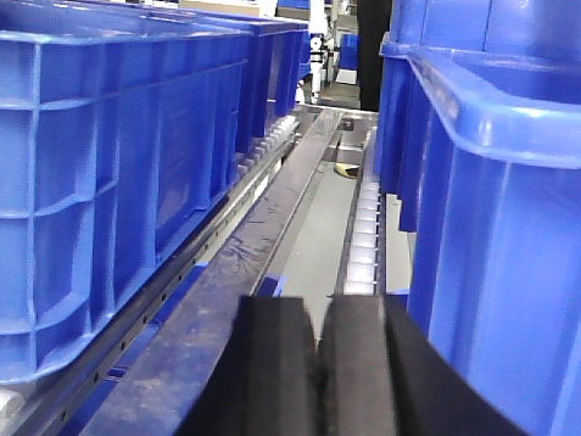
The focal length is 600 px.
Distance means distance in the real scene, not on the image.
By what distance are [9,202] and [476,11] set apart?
0.49 meters

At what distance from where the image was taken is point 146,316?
16.80 inches

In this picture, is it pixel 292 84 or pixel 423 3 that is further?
pixel 292 84

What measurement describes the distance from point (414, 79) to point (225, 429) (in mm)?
507

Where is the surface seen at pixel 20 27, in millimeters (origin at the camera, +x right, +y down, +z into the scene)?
(-270, -191, 602)

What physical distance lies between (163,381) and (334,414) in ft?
0.69

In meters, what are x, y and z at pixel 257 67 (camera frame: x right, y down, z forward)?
(-0.040, -0.181, 0.711)

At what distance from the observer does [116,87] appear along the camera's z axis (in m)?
0.32

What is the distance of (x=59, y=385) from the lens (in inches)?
12.84

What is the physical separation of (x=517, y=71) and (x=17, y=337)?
0.47 metres

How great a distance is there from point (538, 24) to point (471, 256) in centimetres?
44.9

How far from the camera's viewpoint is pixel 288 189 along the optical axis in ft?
1.88

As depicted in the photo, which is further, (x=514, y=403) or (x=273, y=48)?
(x=273, y=48)

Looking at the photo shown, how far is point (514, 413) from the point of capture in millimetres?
219

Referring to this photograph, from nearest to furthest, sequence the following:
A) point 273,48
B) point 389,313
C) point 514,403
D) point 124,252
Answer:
point 389,313, point 514,403, point 124,252, point 273,48

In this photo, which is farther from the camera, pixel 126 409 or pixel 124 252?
pixel 124 252

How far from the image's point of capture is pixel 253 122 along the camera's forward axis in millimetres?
803

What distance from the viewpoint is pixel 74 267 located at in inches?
12.36

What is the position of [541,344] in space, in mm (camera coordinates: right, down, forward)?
(86, 43, 209)

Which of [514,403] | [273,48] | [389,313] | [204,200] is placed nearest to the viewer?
[389,313]

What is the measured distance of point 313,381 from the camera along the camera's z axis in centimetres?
8.8

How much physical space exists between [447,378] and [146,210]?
0.34m

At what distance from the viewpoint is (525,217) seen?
19.3 centimetres
